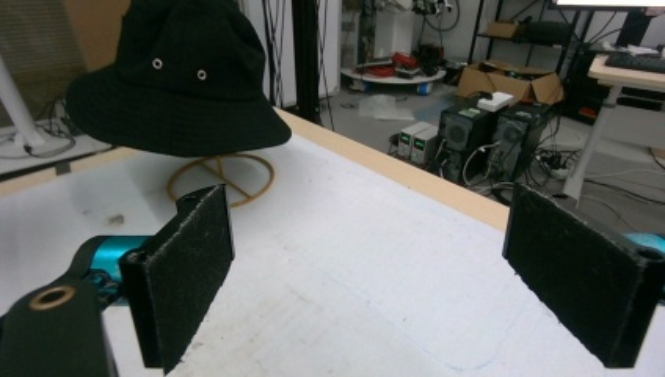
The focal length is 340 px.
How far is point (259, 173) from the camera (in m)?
0.539
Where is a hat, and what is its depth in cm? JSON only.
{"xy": [174, 102], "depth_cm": 35.9}
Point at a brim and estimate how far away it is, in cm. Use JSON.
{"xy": [151, 120], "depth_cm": 35.0}
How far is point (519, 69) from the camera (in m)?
2.536
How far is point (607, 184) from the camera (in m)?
1.724
